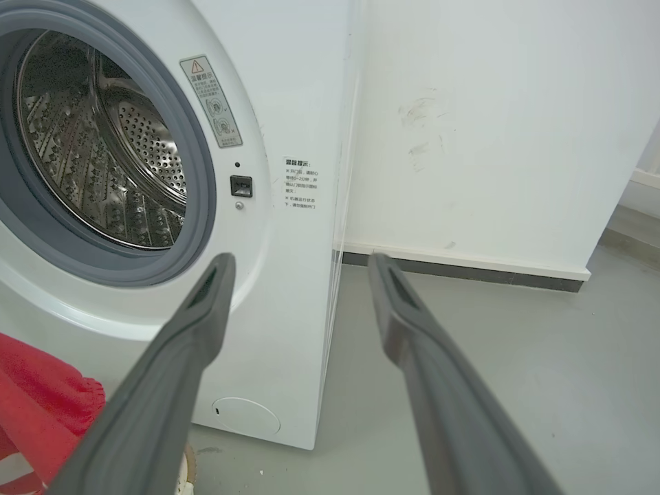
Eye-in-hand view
How far apart are pixel (280,245) and pixel (518,287) in real space, point to point?
a) 1503mm b) 910mm
Answer:
b
Compute the depth difference, pixel (639,357) minus pixel (369,436).
a) 202mm b) 417mm c) 98mm d) 47mm
Answer:
a
quick check: pixel (518,287) or pixel (478,137) closer to cam?
a) pixel (478,137) b) pixel (518,287)
Answer:
a
